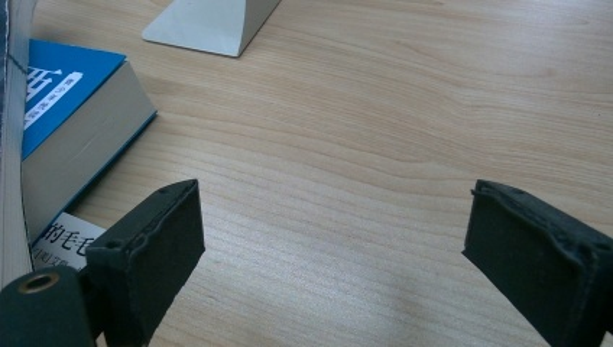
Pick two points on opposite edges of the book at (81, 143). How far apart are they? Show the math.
Actual span ≈ 4.5 cm
Opposite edges: (23, 139), (125, 146)
Span in the image = √((125 − 23)² + (146 − 139)²) = 102 px
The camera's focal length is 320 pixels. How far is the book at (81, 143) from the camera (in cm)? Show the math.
Depth = focal length × actual span ÷ span in the image = 320 × 4.5 ÷ 102 = 14.1 cm
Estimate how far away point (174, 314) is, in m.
0.13
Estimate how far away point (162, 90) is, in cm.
19.9
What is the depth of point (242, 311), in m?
0.13
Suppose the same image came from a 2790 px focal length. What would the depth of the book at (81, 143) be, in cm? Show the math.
Depth = focal length × actual span ÷ span in the image = 2790 × 4.5 ÷ 102 = 123.1 cm
